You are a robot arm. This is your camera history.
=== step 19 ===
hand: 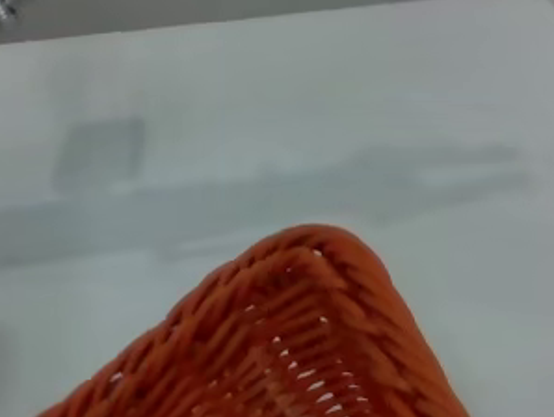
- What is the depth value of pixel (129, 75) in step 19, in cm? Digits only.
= 78.3
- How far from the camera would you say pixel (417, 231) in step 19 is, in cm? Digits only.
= 60.7
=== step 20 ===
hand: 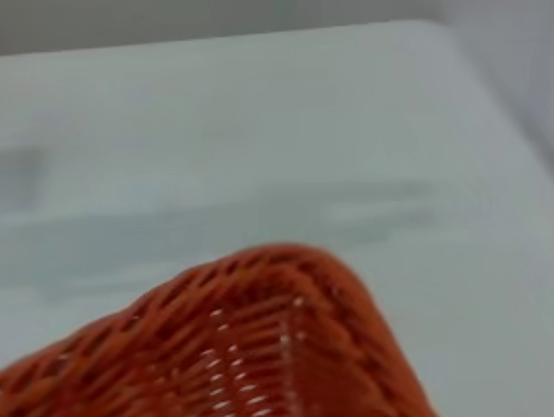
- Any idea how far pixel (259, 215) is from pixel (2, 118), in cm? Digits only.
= 20.9
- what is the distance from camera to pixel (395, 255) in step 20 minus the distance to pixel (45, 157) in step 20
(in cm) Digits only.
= -9.9
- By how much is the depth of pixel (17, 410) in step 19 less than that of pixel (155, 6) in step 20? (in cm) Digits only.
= 48.4
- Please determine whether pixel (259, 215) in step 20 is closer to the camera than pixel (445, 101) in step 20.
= yep
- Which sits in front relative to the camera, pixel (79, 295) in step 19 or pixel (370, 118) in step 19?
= pixel (79, 295) in step 19
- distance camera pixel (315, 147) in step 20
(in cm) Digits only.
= 69.4
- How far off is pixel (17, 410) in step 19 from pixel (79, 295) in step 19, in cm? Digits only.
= 8.5
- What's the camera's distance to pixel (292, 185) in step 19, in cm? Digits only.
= 65.4
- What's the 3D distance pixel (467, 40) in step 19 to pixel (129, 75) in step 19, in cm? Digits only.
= 23.5
